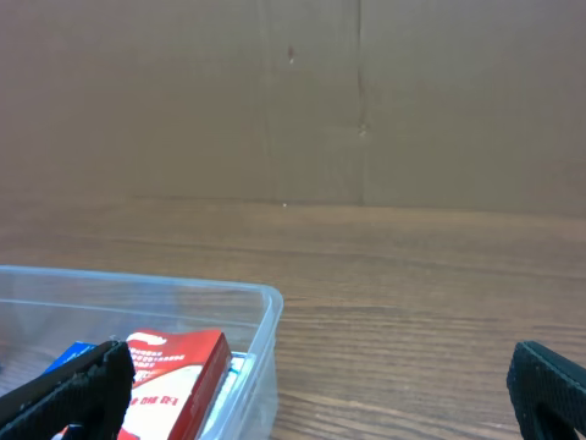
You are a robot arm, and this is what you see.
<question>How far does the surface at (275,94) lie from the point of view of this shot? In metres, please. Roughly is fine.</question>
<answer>It's about 0.61 metres away.</answer>
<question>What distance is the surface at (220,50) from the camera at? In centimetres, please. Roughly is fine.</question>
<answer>It's 60 centimetres away.</answer>
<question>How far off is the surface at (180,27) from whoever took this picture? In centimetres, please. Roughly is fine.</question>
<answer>The camera is 60 centimetres from the surface at (180,27).</answer>
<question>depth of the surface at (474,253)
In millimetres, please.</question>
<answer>Its depth is about 485 millimetres.</answer>
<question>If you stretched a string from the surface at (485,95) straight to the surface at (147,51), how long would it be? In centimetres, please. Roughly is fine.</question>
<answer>It's about 52 centimetres.</answer>
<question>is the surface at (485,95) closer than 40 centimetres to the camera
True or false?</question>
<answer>false</answer>
